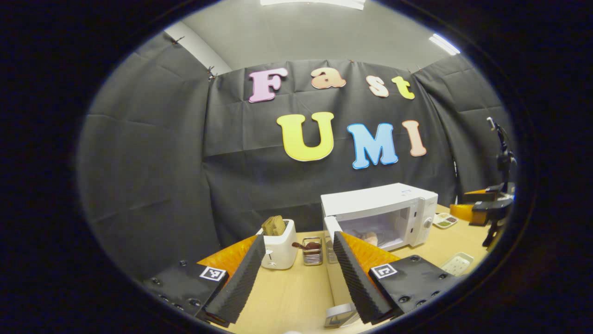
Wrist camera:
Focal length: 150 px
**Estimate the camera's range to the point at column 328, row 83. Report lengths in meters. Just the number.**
0.903

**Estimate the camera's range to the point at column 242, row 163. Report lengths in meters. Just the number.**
0.822

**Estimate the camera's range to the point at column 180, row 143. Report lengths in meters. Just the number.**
0.612

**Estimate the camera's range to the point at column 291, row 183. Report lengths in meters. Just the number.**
0.833

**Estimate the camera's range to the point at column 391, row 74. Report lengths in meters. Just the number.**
0.895

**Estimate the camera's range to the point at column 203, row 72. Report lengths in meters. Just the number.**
0.796

